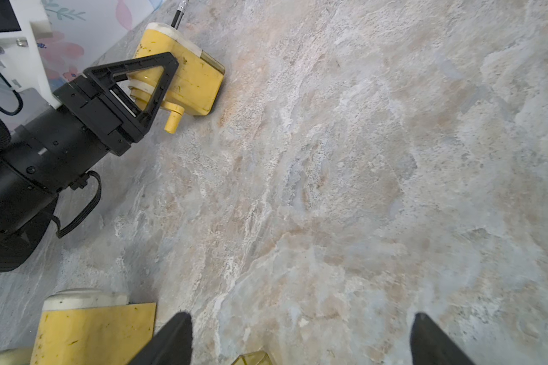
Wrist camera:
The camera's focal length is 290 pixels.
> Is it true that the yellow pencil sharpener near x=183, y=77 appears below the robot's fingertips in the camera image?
No.
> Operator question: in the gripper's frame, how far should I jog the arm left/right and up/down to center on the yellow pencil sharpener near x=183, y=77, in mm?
Left: 132 mm; up: 28 mm.
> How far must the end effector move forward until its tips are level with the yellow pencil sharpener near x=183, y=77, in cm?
24.8 cm.
